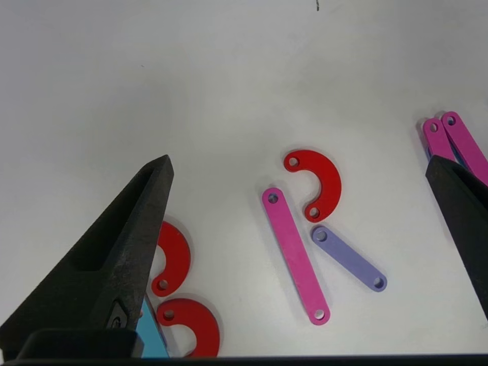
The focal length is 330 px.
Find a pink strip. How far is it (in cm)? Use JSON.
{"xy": [283, 225], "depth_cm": 29.5}
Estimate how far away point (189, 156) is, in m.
0.300
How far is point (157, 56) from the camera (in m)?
0.302
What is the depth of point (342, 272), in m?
0.311
